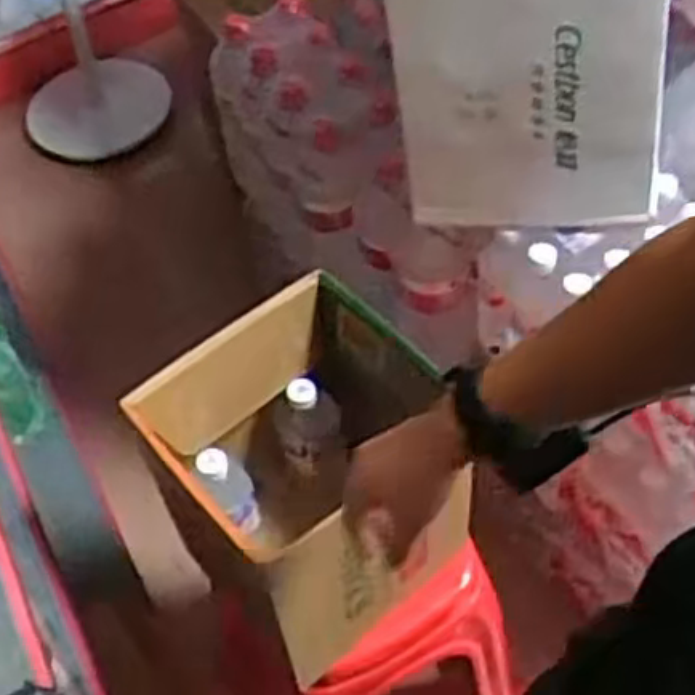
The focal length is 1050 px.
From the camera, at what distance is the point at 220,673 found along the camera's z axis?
141.4cm

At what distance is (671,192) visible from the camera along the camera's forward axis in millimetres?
1240

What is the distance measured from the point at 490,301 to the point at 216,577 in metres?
0.513

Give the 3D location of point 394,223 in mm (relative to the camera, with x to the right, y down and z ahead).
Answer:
(60, -157, 1332)

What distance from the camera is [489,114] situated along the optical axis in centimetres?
110.2

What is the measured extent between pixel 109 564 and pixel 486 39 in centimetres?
95.3

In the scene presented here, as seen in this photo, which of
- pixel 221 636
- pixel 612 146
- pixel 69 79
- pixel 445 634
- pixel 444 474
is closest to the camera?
pixel 444 474

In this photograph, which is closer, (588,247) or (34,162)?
(588,247)

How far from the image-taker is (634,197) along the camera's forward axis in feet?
3.798

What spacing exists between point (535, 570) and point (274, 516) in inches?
25.84

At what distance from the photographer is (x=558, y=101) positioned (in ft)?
3.495

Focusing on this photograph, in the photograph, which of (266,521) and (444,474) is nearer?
(444,474)

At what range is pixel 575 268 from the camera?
3.917 feet

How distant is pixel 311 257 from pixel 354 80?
29.0 cm

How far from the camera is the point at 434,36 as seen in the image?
100.6cm

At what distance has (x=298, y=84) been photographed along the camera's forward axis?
1.429 meters

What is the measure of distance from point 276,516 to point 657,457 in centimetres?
45.2

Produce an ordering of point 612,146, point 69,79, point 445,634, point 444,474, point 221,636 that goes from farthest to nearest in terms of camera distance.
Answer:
point 69,79 > point 221,636 > point 445,634 > point 612,146 > point 444,474

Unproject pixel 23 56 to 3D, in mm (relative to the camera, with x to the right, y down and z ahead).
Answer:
(-672, -602, 2163)

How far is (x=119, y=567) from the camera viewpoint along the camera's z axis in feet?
5.126

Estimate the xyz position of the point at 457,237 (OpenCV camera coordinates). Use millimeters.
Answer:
(137, -137, 1318)

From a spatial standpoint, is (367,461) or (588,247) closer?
(367,461)

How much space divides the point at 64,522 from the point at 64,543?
0.136ft
